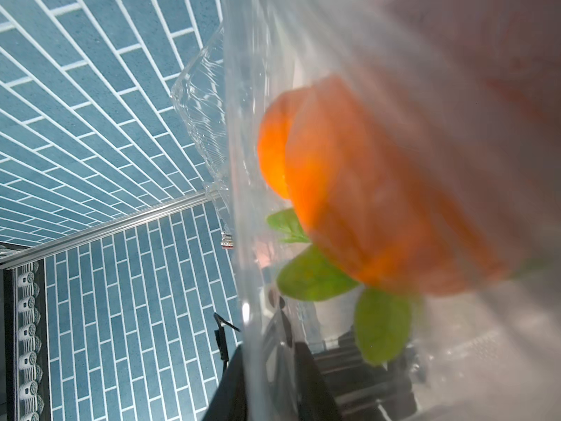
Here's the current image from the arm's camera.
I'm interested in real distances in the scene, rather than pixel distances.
**Distance between the spot at pixel (257, 346) and the spot at pixel (34, 207) please**
Around 80 cm.

**Distance, the spot at pixel (154, 238) to the spot at pixel (25, 329)?**
I get 48 cm.

**From the camera's point of view, is the spot at pixel (34, 207) or the spot at pixel (25, 329) farther away?**
The spot at pixel (25, 329) is deeper.

